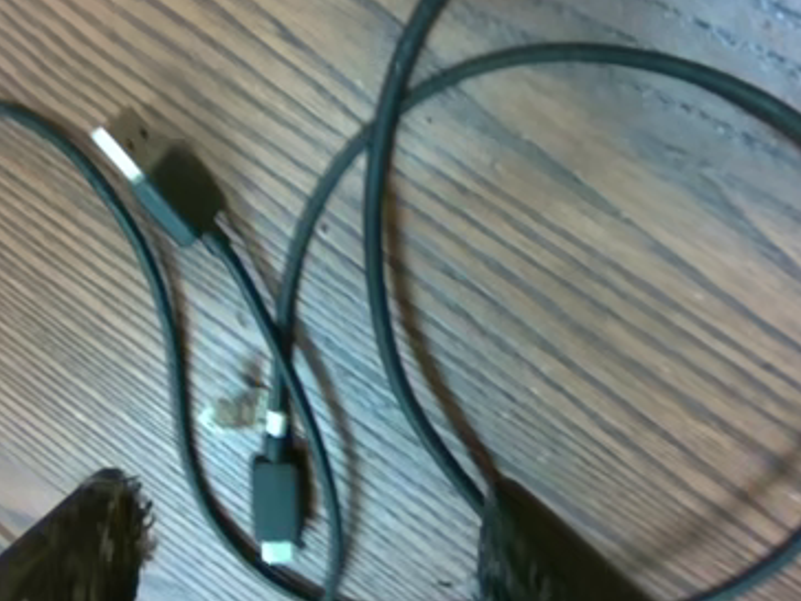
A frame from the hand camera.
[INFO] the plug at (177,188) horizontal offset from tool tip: left by 3 cm
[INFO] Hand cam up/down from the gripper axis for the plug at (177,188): up
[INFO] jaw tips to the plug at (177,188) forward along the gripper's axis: 7 cm
